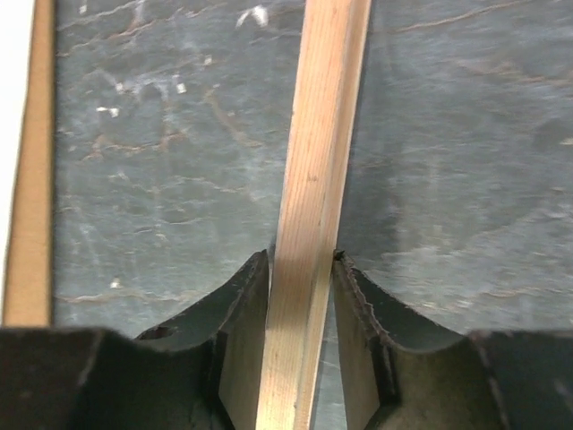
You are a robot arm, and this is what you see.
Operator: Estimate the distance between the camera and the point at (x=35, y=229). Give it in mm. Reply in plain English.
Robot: Its depth is about 175 mm.
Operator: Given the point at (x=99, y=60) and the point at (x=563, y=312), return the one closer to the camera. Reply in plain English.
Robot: Looks like the point at (x=563, y=312).
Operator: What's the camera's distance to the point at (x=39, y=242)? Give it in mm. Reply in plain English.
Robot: Maybe 176 mm.
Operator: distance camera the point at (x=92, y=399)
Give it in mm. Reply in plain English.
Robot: Looks like 33 mm.
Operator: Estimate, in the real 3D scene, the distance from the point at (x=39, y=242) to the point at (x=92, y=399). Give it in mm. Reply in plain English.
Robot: Roughly 170 mm.
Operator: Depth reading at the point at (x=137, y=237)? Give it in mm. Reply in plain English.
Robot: It's about 170 mm away.
